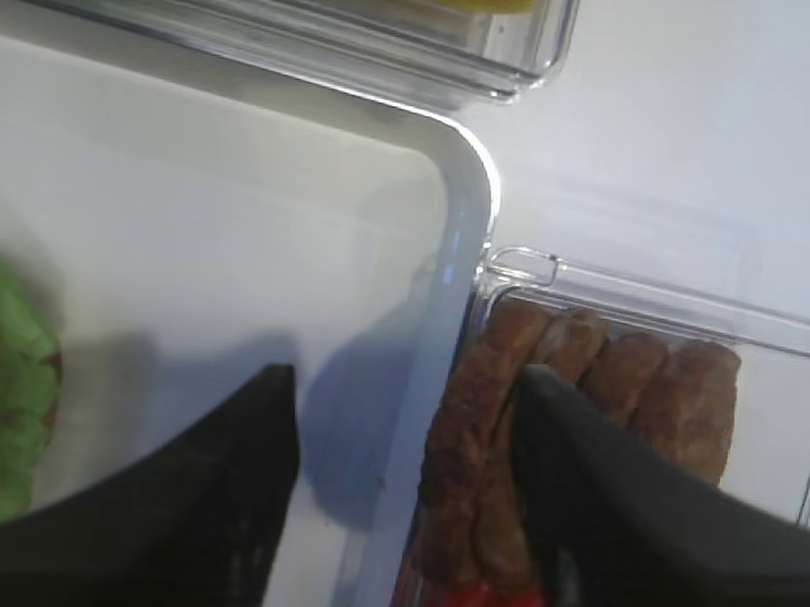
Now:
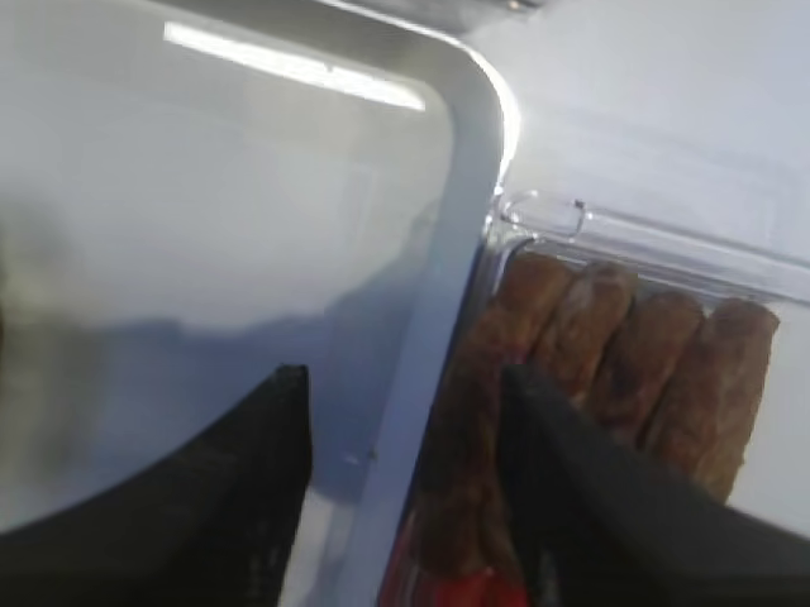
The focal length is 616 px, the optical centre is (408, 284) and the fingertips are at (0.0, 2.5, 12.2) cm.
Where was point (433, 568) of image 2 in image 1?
[434, 576]
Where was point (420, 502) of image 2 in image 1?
[422, 522]
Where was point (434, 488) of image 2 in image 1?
[431, 501]
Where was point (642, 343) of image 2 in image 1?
[610, 377]
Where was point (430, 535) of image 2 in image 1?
[431, 545]
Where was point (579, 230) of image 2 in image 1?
[553, 280]
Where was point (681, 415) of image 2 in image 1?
[645, 441]
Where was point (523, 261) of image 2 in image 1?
[506, 305]
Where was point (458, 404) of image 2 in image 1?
[450, 428]
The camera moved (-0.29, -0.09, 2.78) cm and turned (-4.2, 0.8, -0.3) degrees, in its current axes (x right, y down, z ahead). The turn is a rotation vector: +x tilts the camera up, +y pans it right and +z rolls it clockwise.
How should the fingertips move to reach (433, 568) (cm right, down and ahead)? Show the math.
Same point in image 1: (434, 576)
Lens distortion: small
Without the rotation = (434, 576) rotated by (4.2, -0.8, 0.3) degrees = (423, 522)
Parallax in y = 522 - 568 = -46 px
Pixels from centre = 522 - 284 = 238 px
Depth = (focal length · move down - pixels from centre · move ahead) / parallax = (616 · (-0.09) - 238 · 2.78) / (-46) = (-55.44 - 661.64) / (-46) = -717.08 / (-46) = 15.6 cm
Right of the camera = (x - centre x) · depth / focal length = (433 - 408) · 15.6 / 616 = 0.6 cm
Down from the camera = (y - centre y) · depth / focal length = (568 - 284) · 15.6 / 616 = 7.2 cm
From the fingertips = (right, down, depth) - fingertips = (0.6, 7.2, 15.6) - (0.0, 2.5, 12.2) = (0.6, 4.7, 3.4) cm
Between the fingers? no
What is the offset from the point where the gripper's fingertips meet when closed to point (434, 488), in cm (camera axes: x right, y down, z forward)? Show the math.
Same point in image 1: (431, 501)
Lens distortion: small
Without the rotation = (431, 501) rotated by (4.2, -0.8, 0.3) degrees = (421, 451)
Parallax in y = 451 - 488 = -37 px
Pixels from centre = 451 - 284 = 167 px
Depth = (focal length · move down - pixels from centre · move ahead) / parallax = (616 · (-0.09) - 167 · 2.78) / (-37) = (-55.44 - 464.26) / (-37) = -519.7 / (-37) = 14.0 cm
Right of the camera = (x - centre x) · depth / focal length = (434 - 408) · 14.0 / 616 = 0.6 cm
Down from the camera = (y - centre y) · depth / focal length = (488 - 284) · 14.0 / 616 = 4.6 cm
From the fingertips = (right, down, depth) - fingertips = (0.6, 4.6, 14.0) - (0.0, 2.5, 12.2) = (0.6, 2.1, 1.8) cm
Between the fingers? no
